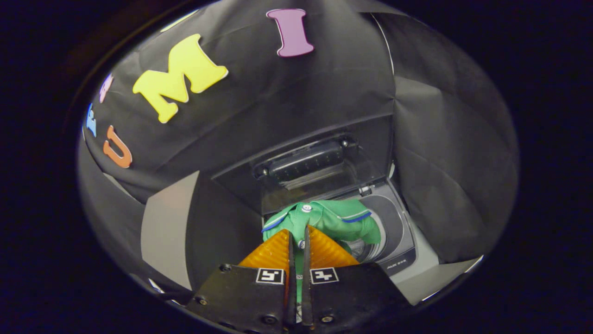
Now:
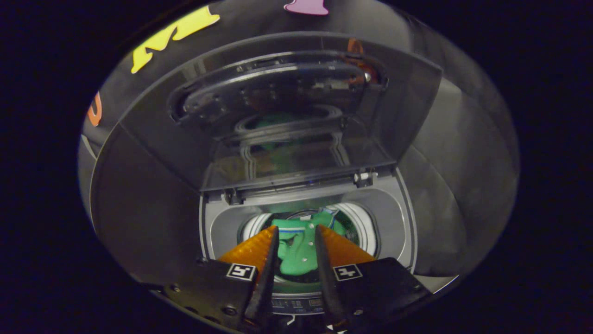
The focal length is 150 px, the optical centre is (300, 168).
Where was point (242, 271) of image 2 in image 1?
on the gripper
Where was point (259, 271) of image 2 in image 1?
on the gripper
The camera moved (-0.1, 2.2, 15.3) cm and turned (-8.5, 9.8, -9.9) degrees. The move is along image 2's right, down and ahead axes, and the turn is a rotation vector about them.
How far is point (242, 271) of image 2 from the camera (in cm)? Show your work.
In image 1: it moves with the camera, so can't triangulate
Depth by eye ≈ 6.2 cm
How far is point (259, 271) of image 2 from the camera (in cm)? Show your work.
In image 1: it moves with the camera, so can't triangulate
Depth by eye ≈ 6.9 cm
